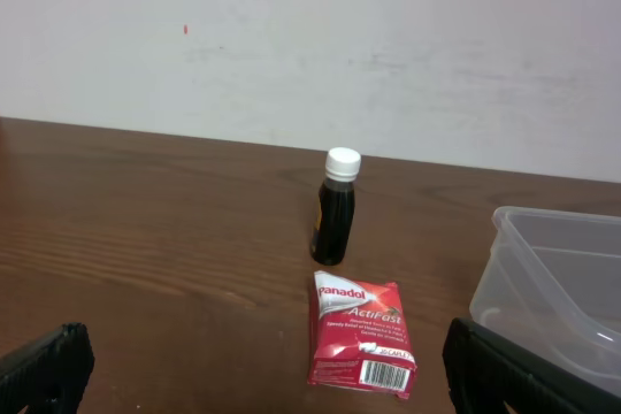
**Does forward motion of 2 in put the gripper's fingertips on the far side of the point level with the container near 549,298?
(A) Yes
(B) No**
B

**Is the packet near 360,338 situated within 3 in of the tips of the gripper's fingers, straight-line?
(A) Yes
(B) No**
B

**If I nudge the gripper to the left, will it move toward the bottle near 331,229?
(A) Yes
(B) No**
B

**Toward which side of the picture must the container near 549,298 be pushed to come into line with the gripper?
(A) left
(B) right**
A

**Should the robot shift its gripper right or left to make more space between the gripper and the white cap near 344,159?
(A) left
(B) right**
A

